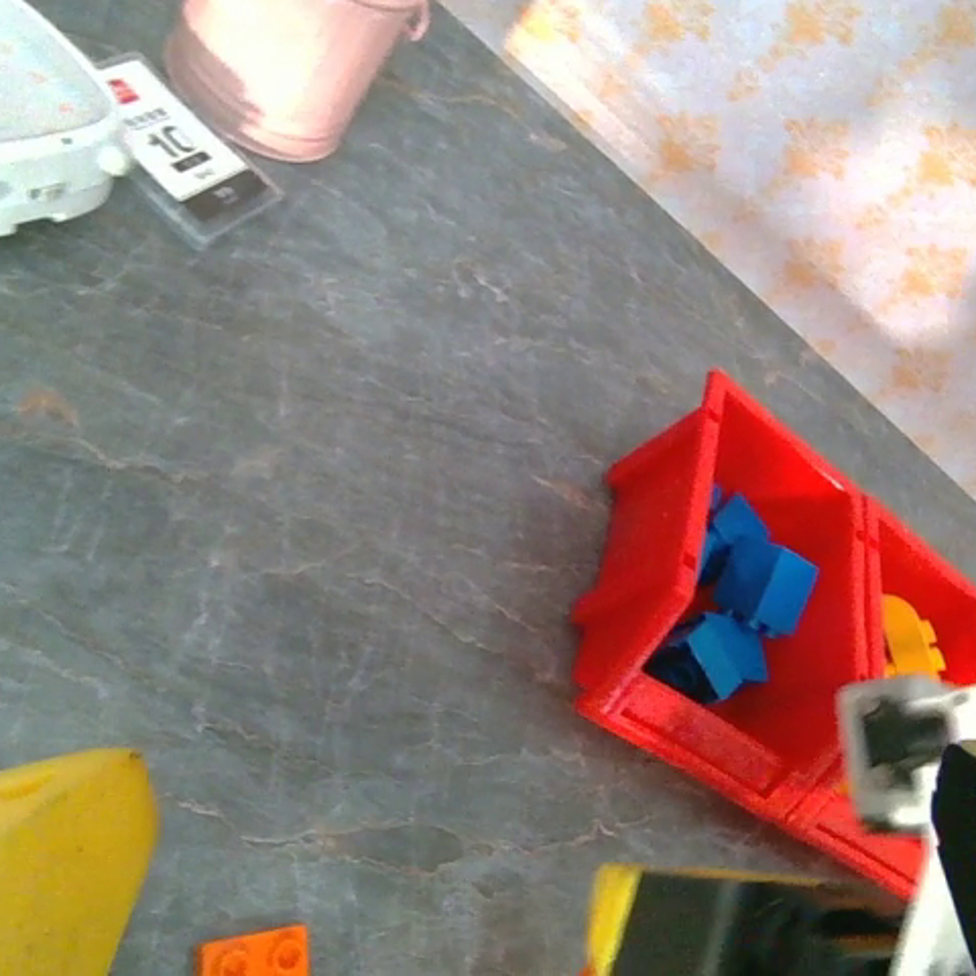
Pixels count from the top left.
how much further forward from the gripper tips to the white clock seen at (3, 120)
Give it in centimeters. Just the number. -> 23.3
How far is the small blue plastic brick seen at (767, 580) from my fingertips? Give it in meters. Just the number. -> 0.320
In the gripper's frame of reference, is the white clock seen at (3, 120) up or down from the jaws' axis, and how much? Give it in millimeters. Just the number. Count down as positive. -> -68
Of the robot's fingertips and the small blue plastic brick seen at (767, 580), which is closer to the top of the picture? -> the small blue plastic brick seen at (767, 580)
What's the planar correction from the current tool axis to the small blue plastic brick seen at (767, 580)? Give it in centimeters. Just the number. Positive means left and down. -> -11.2, 13.9
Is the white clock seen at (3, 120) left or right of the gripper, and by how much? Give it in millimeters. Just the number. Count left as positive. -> 188
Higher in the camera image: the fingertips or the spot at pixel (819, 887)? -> the fingertips
